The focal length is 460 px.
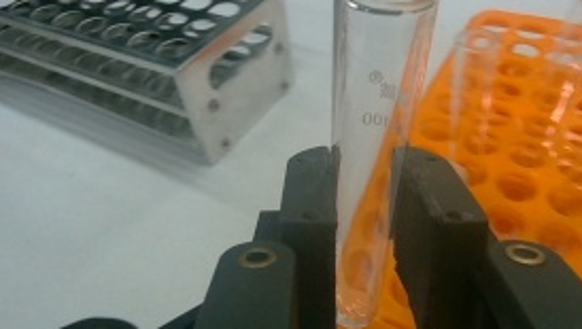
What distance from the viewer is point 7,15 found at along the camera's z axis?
0.331 metres

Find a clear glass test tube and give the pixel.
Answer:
[377,96]

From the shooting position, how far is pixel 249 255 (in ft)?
0.252

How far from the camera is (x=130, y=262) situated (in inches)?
10.10

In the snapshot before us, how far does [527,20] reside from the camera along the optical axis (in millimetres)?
286

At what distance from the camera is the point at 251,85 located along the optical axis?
0.312 meters

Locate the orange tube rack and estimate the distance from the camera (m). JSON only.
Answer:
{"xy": [559, 166], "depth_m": 0.199}

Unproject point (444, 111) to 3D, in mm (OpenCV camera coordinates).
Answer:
(81, -28, 239)

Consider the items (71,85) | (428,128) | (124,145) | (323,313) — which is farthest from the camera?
(71,85)

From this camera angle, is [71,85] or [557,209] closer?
[557,209]

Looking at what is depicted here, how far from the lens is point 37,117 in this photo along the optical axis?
366 millimetres

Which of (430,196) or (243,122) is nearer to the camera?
(430,196)

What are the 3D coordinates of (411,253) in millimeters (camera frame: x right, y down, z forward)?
(24, 18, 88)

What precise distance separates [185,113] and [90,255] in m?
0.096

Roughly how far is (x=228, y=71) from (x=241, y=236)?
0.107m

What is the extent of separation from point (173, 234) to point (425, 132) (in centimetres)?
15.0

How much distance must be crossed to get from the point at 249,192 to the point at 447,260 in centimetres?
21.1

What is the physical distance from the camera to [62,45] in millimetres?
325

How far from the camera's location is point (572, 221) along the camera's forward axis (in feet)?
0.582
